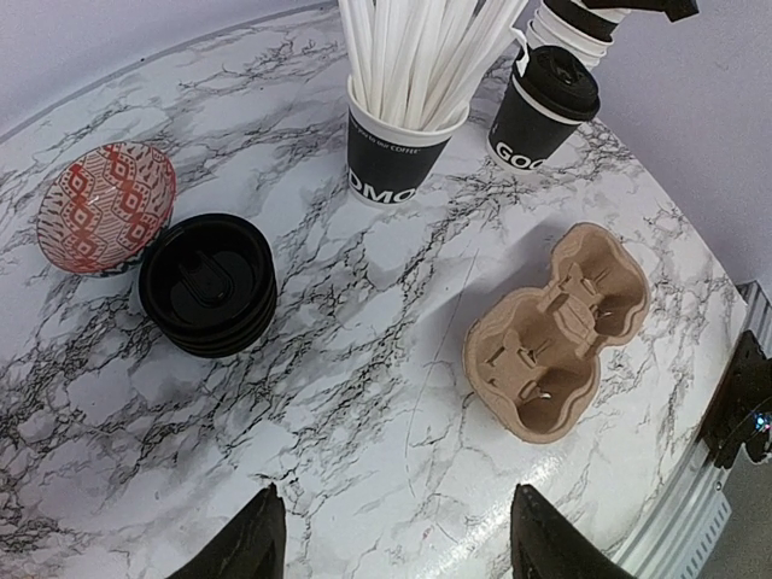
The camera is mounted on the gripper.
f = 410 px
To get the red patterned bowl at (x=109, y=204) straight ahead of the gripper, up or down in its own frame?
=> Move up.
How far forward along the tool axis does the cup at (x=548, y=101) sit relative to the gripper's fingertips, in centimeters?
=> 28.0cm in the pointing direction.
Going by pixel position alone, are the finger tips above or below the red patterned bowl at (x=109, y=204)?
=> The finger tips appear below the red patterned bowl at (x=109, y=204) in the 2D image.
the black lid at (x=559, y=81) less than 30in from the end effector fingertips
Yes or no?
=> Yes.
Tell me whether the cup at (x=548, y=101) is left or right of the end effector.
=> I'd say right.
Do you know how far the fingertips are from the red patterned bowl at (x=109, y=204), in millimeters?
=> Looks like 333mm.
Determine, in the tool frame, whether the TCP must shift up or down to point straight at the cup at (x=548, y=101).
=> Move the gripper up.
